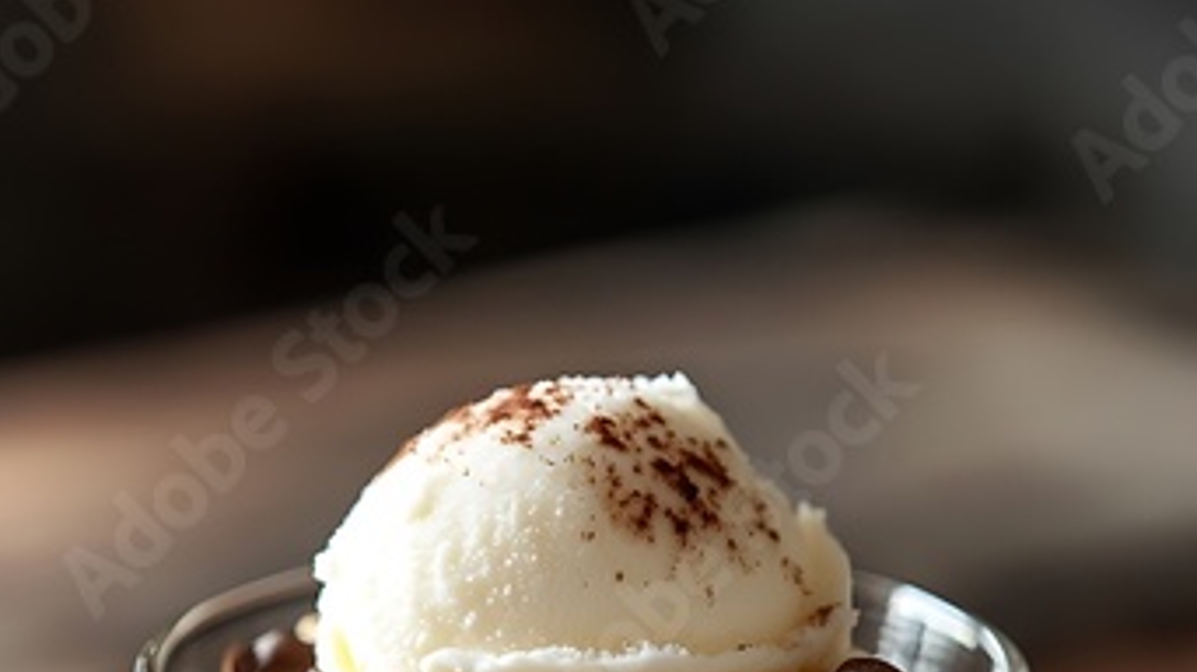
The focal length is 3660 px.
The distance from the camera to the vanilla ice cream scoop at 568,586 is 34.6 cm.
